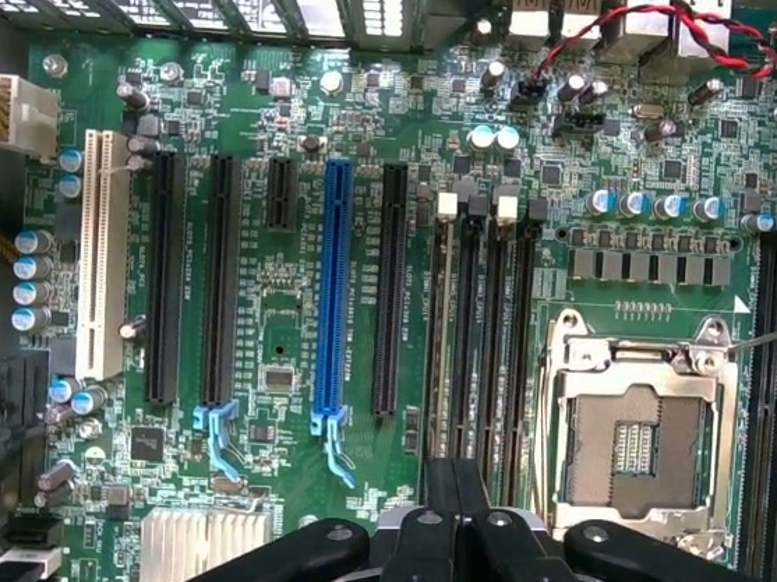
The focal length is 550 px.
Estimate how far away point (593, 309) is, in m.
0.208
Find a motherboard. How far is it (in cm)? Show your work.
Location: (327, 270)
Edges: (14, 314), (752, 332)
Size in the image = √((752 − 14)² + (332 − 314)²) = 738 px
True size ≈ 27.3 cm
Distance from the camera = focal length × true size ÷ size in the image = 550 × 27.3 ÷ 738 = 20.3 cm
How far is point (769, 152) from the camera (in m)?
0.208
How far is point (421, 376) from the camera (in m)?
0.207
